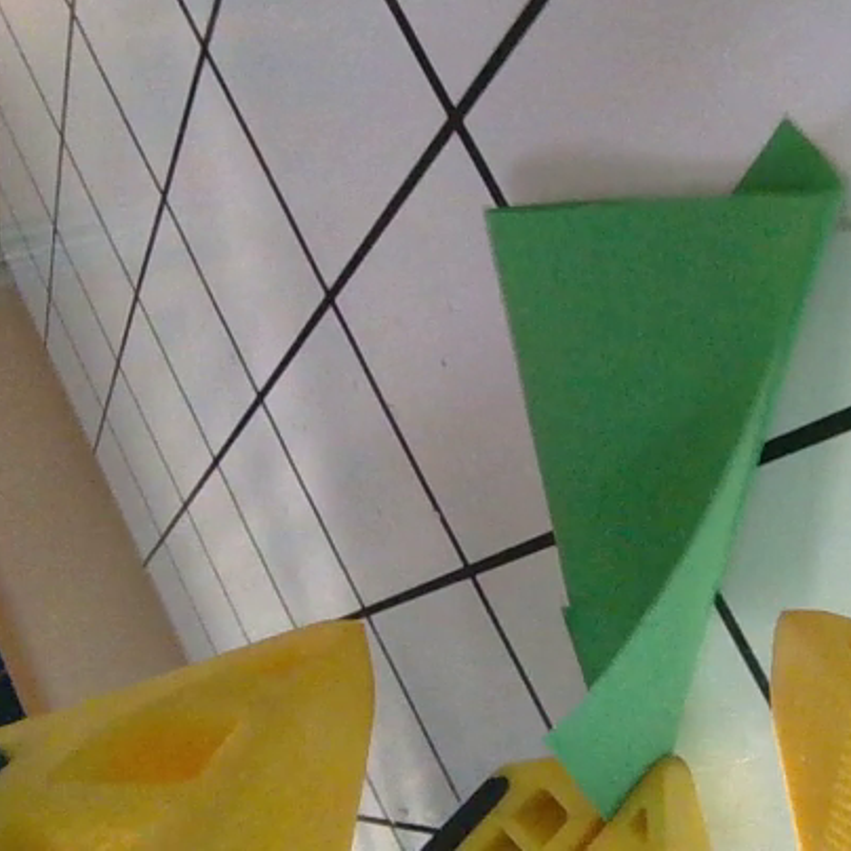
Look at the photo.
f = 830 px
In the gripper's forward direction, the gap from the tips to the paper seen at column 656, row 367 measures 8.5 cm.
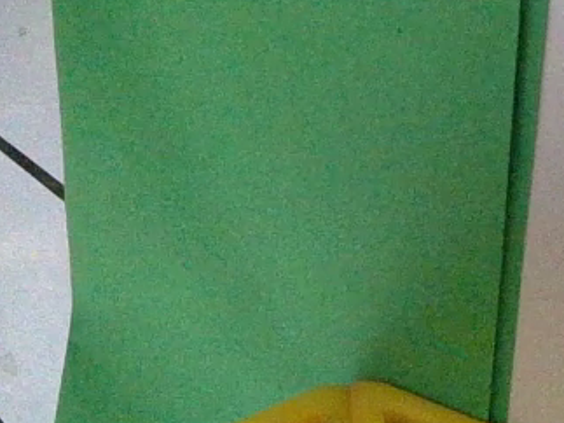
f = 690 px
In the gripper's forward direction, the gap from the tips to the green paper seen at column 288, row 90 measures 1.5 cm.
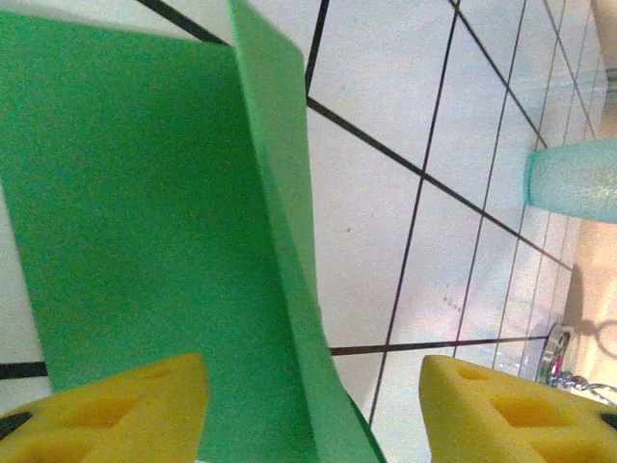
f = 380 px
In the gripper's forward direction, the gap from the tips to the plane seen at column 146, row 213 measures 2.9 cm.
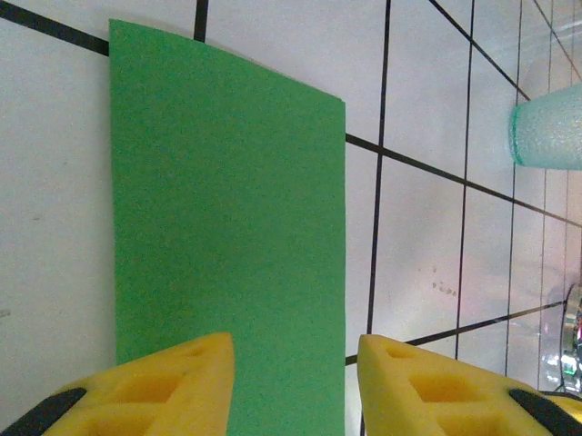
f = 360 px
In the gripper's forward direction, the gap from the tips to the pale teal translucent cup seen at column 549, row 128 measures 20.9 cm.
